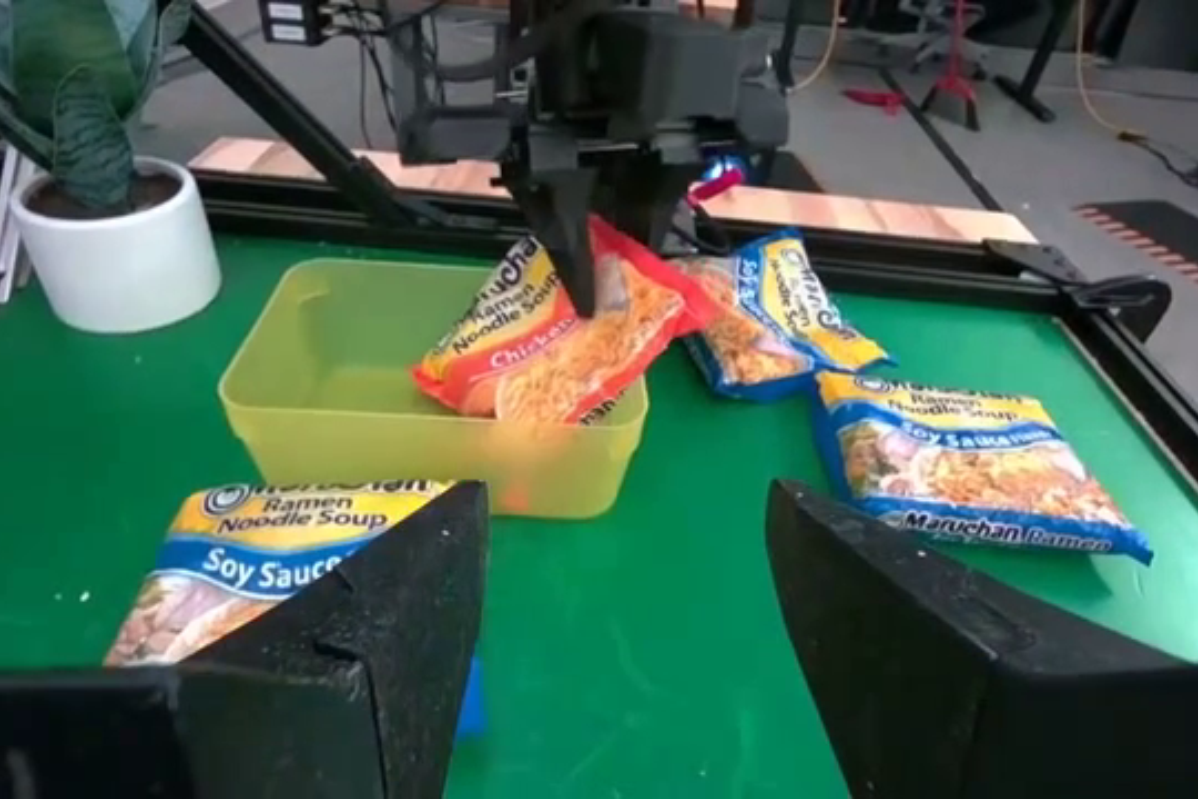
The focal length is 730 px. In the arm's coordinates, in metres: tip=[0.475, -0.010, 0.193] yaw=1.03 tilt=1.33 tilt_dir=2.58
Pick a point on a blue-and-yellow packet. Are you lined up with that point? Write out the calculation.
Blue-and-yellow packet: pixel (293, 555)
Spot straight below the gripper: below the picture
Gap right in the picture ~ -0.108 m
Gap up in the picture ~ 0.112 m
Picture right, in the arm's axes = (cos(yaw), sin(yaw)) = (cos(1.03), sin(1.03)) = (0.515, 0.857)
Picture up, in the arm's axes = (-sin(yaw), cos(yaw)) = (-0.857, 0.515)
Move = gap right * picture right + gap up * picture up = -0.108 * (0.515, 0.857) + 0.112 * (-0.857, 0.515) = (-0.152, -0.035) m
Goal = tip + move = (0.475, -0.010) + (-0.152, -0.035) = (0.323, -0.045) m
Length of the move = sqrt((-0.152)**2 + (-0.035)**2) = 0.156 m
Lined up (within 0.02 m)? 0.156 >= 0.02, so no
